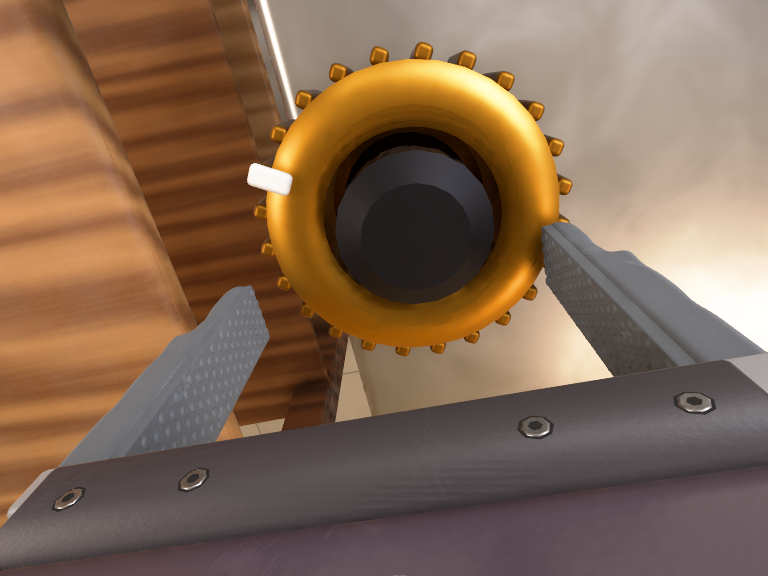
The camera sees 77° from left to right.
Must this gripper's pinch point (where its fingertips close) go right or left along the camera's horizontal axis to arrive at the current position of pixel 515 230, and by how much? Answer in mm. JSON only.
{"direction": "right", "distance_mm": 43}

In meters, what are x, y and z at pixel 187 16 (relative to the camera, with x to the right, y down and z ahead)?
(-0.242, -0.334, 0.592)

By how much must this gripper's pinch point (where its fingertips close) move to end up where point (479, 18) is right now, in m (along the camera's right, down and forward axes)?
(0.045, -0.140, 0.066)

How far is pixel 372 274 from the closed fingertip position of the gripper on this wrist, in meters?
0.025

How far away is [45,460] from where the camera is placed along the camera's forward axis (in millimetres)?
376

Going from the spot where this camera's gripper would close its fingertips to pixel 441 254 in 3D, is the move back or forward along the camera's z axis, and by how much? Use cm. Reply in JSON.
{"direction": "back", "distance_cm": 2.8}

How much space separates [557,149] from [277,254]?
10.8 centimetres

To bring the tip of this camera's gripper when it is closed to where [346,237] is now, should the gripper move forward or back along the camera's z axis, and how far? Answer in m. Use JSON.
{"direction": "back", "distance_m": 0.025}

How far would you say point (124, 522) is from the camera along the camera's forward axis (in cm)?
6.7

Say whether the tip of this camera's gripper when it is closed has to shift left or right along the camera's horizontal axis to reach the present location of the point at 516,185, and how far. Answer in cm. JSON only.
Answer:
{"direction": "right", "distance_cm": 4.1}

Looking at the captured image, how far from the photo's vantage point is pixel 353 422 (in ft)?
0.249

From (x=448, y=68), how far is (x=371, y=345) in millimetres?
107

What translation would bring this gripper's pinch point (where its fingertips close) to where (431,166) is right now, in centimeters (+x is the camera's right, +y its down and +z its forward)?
(1.0, -3.7, -3.4)

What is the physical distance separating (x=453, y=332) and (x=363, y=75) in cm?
10.0

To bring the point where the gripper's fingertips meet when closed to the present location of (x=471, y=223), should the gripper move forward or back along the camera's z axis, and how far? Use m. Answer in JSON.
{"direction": "back", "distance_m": 0.031}

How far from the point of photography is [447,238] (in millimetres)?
156

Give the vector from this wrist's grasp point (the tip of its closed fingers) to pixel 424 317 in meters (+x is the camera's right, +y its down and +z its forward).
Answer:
(0.011, 0.013, 0.004)

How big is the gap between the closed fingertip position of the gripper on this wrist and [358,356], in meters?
0.157

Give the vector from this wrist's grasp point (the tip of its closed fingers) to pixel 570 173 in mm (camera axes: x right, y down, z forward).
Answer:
(104, -66, 97)

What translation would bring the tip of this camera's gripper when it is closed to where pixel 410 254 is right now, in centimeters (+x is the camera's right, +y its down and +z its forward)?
(0.3, -1.0, -2.8)
